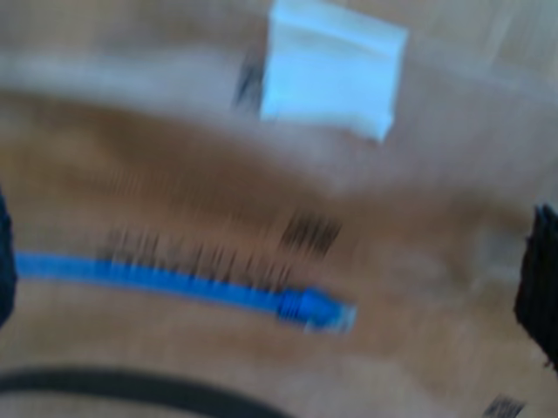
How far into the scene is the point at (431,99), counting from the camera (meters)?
0.26 metres.

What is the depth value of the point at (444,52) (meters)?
0.25 metres.

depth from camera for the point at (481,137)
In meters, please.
0.27 metres.

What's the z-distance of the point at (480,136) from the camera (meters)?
0.26 metres.

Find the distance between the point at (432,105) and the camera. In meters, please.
0.26 metres.

